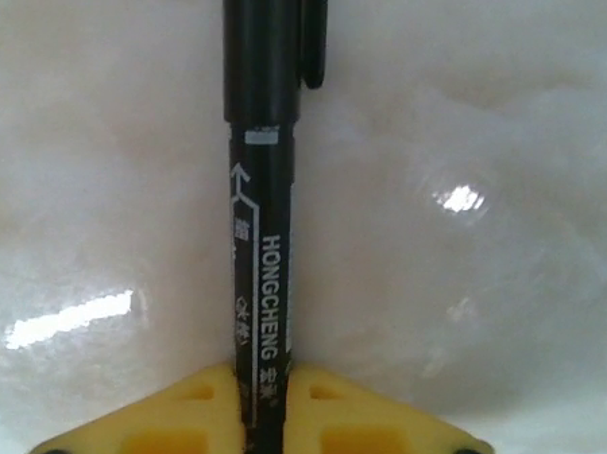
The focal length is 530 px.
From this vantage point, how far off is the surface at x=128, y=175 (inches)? 3.1
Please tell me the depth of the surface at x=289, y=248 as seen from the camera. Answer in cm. 7.7
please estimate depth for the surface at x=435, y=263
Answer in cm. 8.7
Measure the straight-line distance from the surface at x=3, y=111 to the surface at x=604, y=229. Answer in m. 0.094
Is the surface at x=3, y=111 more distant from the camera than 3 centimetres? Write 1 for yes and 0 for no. 1
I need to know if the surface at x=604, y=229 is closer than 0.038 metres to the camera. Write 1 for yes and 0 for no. 0
